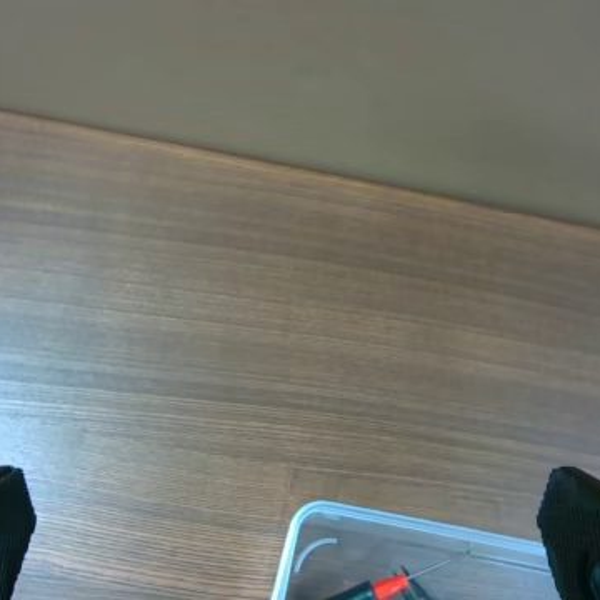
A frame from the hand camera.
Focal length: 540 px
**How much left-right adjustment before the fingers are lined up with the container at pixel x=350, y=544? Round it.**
Should be 5 centimetres to the right.

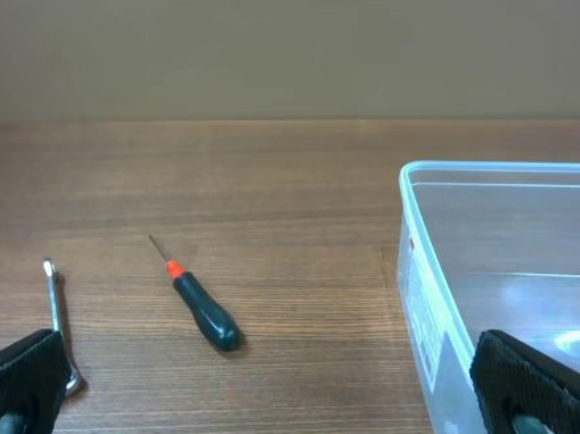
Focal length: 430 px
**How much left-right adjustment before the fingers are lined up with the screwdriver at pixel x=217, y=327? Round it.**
Should be 4 centimetres to the left.

